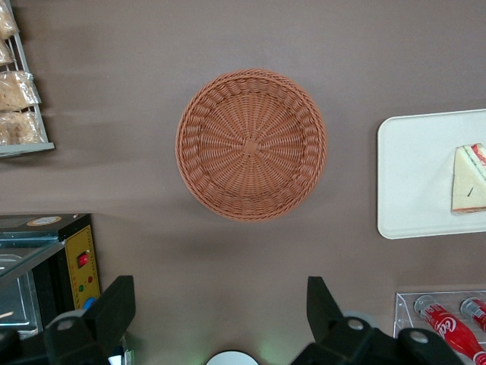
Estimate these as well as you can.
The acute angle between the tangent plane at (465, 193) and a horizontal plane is 4 degrees.
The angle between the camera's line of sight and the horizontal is 79 degrees.
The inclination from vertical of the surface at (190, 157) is 37 degrees.
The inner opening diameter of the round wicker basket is 276 mm.
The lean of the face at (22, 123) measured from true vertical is 71 degrees.
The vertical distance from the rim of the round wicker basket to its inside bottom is 49 mm.
